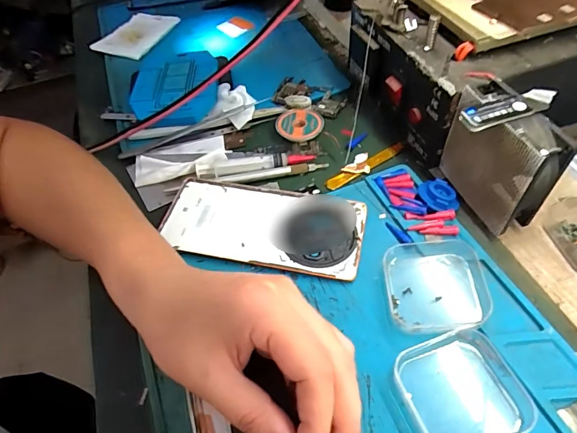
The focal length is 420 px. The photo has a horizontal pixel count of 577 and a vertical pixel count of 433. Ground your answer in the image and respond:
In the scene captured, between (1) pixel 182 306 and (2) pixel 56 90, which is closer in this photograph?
(1) pixel 182 306

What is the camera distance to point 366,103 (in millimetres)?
412

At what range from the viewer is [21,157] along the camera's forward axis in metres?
0.32

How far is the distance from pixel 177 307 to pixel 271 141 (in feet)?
0.75

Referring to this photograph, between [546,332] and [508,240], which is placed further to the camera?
[508,240]

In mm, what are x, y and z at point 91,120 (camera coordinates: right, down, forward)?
(-210, -102, 444)

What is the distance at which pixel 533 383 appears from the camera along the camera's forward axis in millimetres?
245

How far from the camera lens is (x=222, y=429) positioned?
0.24 metres

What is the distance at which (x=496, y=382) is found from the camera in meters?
0.25

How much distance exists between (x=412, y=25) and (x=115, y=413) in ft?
1.18

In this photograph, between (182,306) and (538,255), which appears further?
(538,255)

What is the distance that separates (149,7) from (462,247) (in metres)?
0.56

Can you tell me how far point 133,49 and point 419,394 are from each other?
51.4cm

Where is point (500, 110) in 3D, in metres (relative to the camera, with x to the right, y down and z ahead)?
(0.136, -0.068, 0.269)

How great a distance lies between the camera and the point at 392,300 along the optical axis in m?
0.29

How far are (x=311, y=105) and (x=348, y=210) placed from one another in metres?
0.15

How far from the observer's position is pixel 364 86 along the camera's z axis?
1.304 ft

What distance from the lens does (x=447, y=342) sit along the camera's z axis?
26.4 centimetres

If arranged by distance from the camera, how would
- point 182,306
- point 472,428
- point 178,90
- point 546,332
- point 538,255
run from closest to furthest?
point 182,306
point 472,428
point 546,332
point 538,255
point 178,90

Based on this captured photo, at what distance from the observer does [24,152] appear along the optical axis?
0.32 metres

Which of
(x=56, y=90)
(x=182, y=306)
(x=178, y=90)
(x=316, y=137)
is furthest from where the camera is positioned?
(x=56, y=90)

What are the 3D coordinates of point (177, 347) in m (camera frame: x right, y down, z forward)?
(-0.056, 0.066, 0.209)

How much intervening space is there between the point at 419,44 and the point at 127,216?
25.9 centimetres
